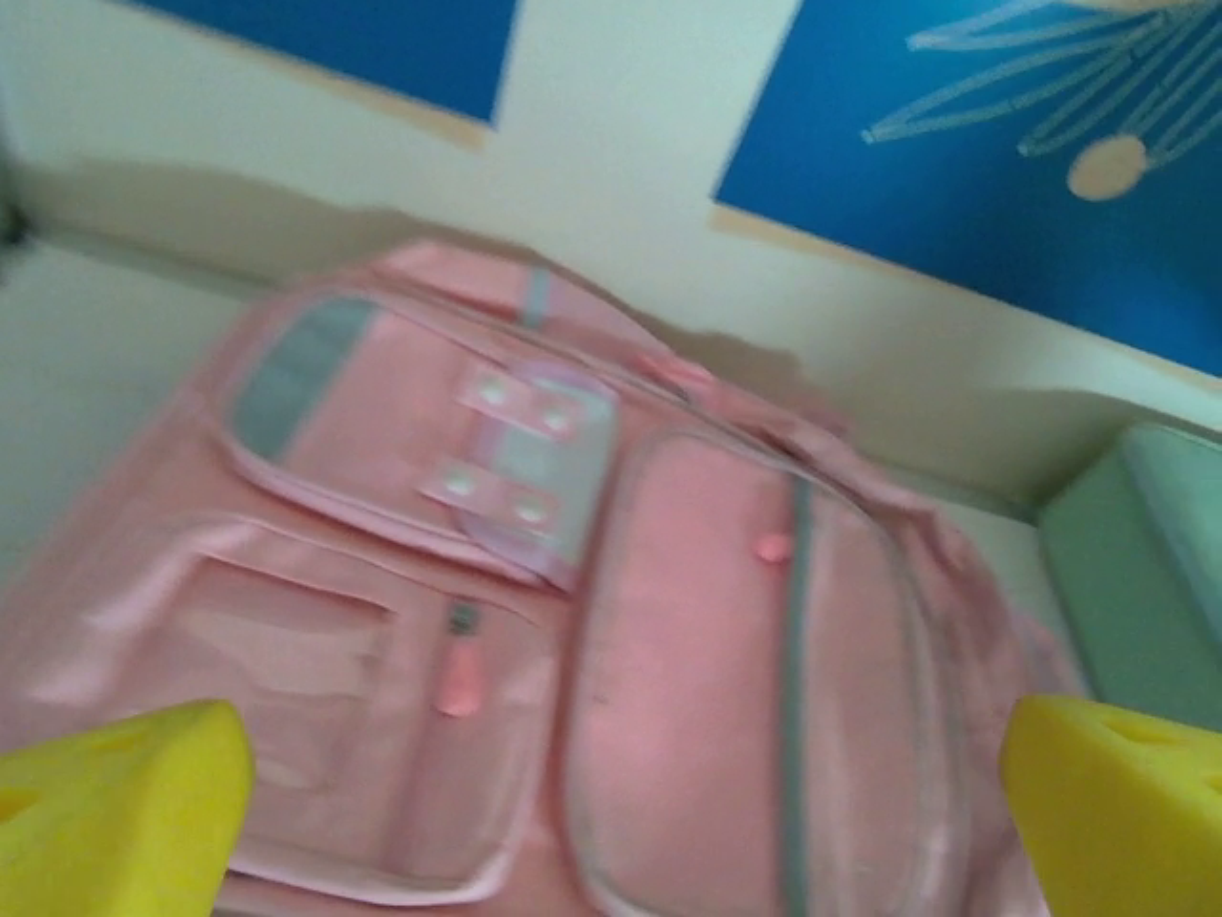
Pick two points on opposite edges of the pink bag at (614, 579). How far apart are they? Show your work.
True span ≈ 41.3 cm
Edge pixels: (21, 579), (991, 579)
Span in pixels = 991 − 21 = 970 px
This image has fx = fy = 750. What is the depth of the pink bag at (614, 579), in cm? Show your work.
Depth = focal length × true span / span in pixels = 750 × 41.3 / 970 = 31.9 cm
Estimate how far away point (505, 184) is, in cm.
41.3
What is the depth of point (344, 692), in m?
0.261
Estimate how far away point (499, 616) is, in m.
0.291
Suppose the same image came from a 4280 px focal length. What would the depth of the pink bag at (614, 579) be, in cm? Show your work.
Depth = focal length × true span / span in pixels = 4280 × 41.3 / 970 = 182.2 cm
